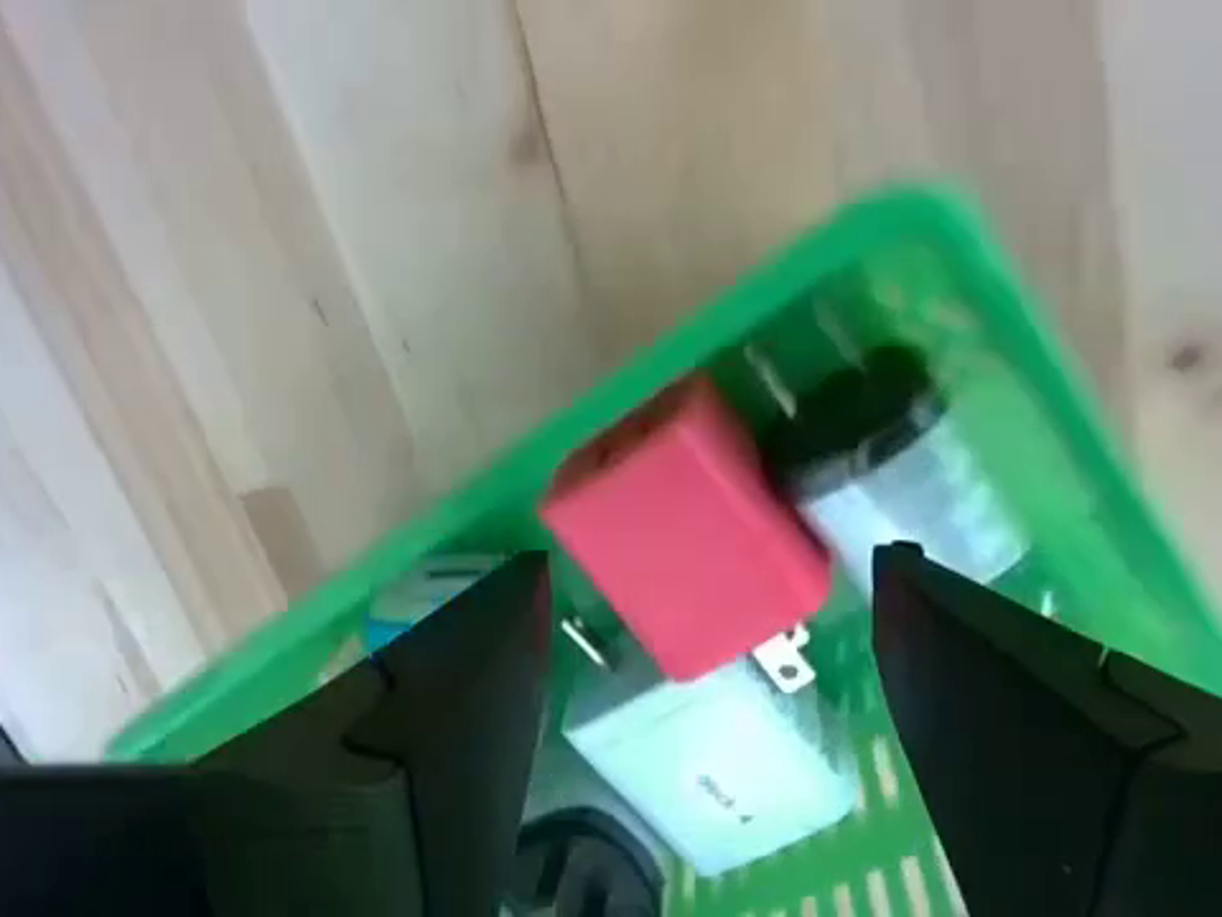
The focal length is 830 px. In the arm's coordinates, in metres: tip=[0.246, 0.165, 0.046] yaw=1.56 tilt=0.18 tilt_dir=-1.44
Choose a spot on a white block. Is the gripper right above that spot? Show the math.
White block: at (719, 770)
Spot straight below the gripper: (742, 528)
Error right in the image ≈ -0.002 m
Error up in the image ≈ -0.054 m
Image right, in the arm's axes = (cos(yaw), sin(yaw)) = (cos(1.56), sin(1.56)) = (0.011, 1.000)
Image up, in the arm's axes = (-sin(yaw), cos(yaw)) = (-1.000, 0.011)
Move = error right × image right + error up × image up = -0.002 × (0.011, 1.000) + (-0.054) × (-1.000, 0.011) = (0.054, -0.003) m
Goal = tip + move = (0.246, 0.165) + (0.054, -0.003) = (0.300, 0.162) m
Distance to move = √(0.054² + (-0.003)²) = 0.054 m
Lined up (within 0.02 m)? 0.054 ≥ 0.02, so no
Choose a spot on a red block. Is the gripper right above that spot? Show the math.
Red block: at (686, 561)
Spot straight below the gripper: (742, 528)
Error right in the image ≈ -0.008 m
Error up in the image ≈ -0.006 m
Image right, in the arm's axes = (cos(yaw), sin(yaw)) = (cos(1.56), sin(1.56)) = (0.011, 1.000)
Image up, in the arm's axes = (-sin(yaw), cos(yaw)) = (-1.000, 0.011)
Move = error right × image right + error up × image up = -0.008 × (0.011, 1.000) + (-0.006) × (-1.000, 0.011) = (0.006, -0.008) m
Goal = tip + move = (0.246, 0.165) + (0.006, -0.008) = (0.252, 0.157) m
Distance to move = √(0.006² + (-0.008)²) = 0.010 m
Lined up (within 0.02 m)? 0.010 < 0.02, so yes
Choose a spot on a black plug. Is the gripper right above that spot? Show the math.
Black plug: at (859, 411)
Spot straight below the gripper: (742, 528)
Error right in the image ≈ 0.017 m
Error up in the image ≈ 0.014 m
Image right, in the arm's axes = (cos(yaw), sin(yaw)) = (cos(1.56), sin(1.56)) = (0.011, 1.000)
Image up, in the arm's axes = (-sin(yaw), cos(yaw)) = (-1.000, 0.011)
Move = error right × image right + error up × image up = 0.017 × (0.011, 1.000) + 0.014 × (-1.000, 0.011) = (-0.014, 0.017) m
Goal = tip + move = (0.246, 0.165) + (-0.014, 0.017) = (0.232, 0.182) m
Distance to move = √((-0.014)² + 0.017²) = 0.022 m
Lined up (within 0.02 m)? 0.022 ≥ 0.02, so no
